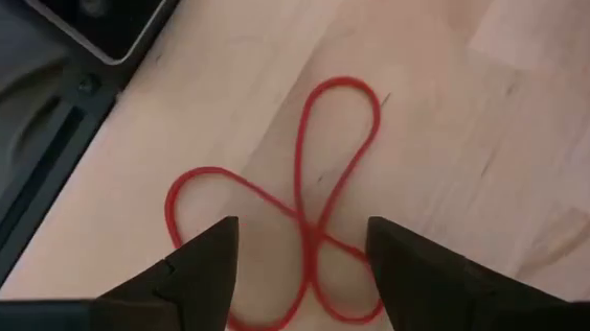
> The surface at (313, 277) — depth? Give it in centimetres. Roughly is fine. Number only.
12
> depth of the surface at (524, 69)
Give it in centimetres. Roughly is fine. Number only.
12
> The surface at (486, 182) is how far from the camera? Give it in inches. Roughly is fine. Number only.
5
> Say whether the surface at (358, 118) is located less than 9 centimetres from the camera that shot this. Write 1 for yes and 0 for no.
0
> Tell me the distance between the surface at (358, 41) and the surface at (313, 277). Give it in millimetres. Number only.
89
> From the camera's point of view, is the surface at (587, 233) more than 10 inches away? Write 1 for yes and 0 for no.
0
